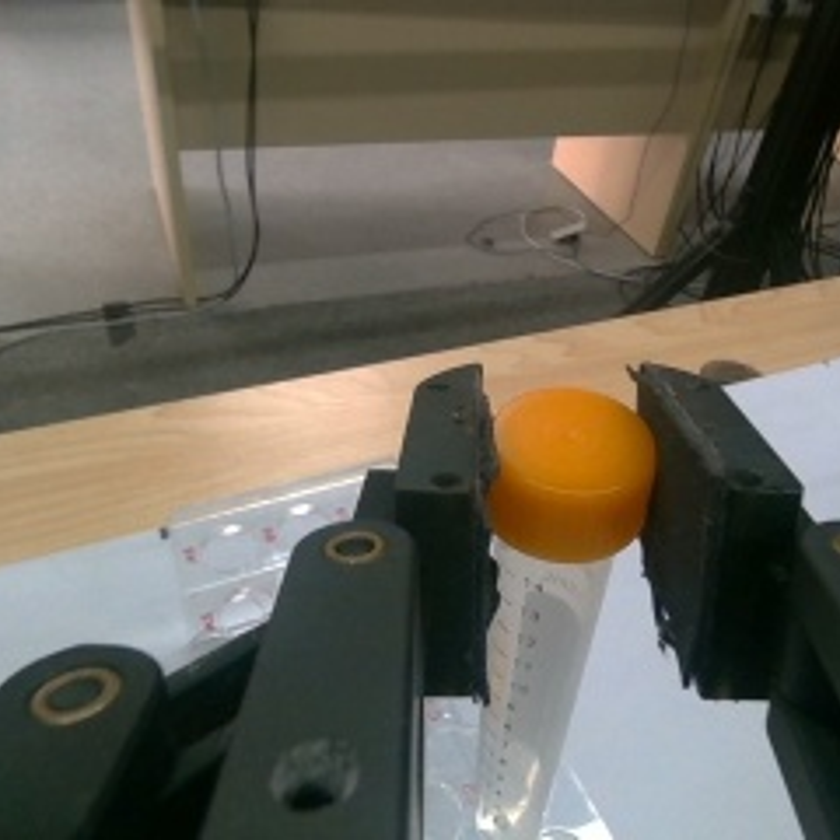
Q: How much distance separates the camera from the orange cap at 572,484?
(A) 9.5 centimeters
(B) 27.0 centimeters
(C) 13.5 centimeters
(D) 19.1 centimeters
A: (A) 9.5 centimeters
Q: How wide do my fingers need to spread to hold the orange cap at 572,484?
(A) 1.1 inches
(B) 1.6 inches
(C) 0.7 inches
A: (C) 0.7 inches
